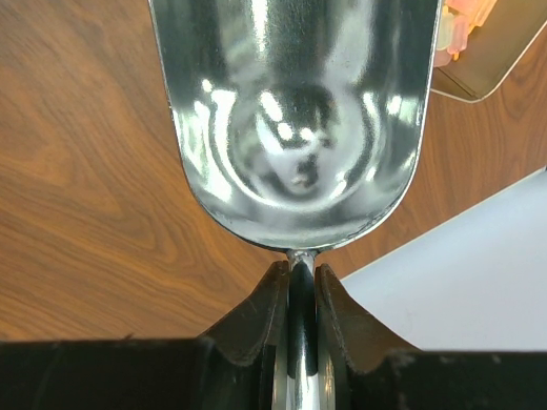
Query: What's the z-distance of the metal scoop seen at (299, 98) from the camera?
Result: 9.3 cm.
Query: is the camera less than 50 cm away from point (119, 265)
Yes or no?
Result: Yes.
Query: how far apart the metal scoop seen at (299, 98) and point (345, 26)
Result: 1.8 cm.
